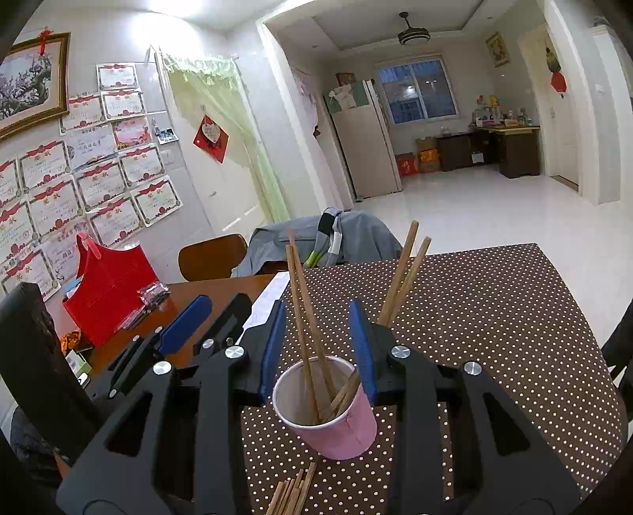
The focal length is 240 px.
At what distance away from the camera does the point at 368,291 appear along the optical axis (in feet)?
1.510

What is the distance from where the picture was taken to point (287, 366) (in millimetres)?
350

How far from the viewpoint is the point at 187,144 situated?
1.381m

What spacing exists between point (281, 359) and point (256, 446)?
0.157 meters

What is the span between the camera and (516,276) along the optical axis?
337 millimetres

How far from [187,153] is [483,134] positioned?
437.7cm

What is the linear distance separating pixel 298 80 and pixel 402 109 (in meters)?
2.457

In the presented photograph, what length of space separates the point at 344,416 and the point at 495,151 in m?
4.351

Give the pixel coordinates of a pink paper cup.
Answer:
[330,408]

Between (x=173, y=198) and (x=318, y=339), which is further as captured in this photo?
(x=173, y=198)

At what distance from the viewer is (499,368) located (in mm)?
217

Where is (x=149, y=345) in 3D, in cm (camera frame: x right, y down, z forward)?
(-11.5, 6.9, 12.8)

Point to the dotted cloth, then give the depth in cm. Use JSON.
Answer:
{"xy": [494, 316], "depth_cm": 29.1}

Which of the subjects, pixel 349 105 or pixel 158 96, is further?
pixel 349 105

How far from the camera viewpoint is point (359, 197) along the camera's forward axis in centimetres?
367.6

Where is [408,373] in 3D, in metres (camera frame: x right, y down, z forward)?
(0.028, 0.040, 0.064)

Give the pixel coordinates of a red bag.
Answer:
(107, 293)

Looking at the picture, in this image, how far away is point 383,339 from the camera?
0.087 metres

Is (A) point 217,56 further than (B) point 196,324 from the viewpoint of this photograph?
Yes

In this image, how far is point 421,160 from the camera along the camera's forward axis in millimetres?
3936
